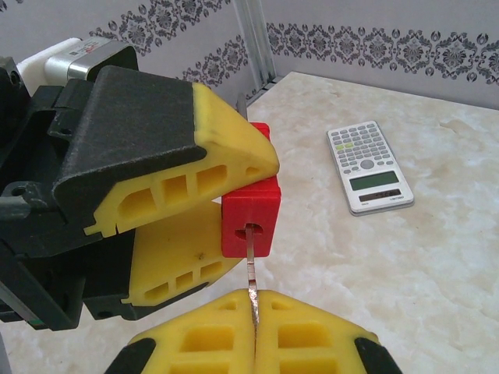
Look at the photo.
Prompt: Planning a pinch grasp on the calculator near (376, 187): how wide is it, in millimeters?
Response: 80

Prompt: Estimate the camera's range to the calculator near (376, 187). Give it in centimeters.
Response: 40.3

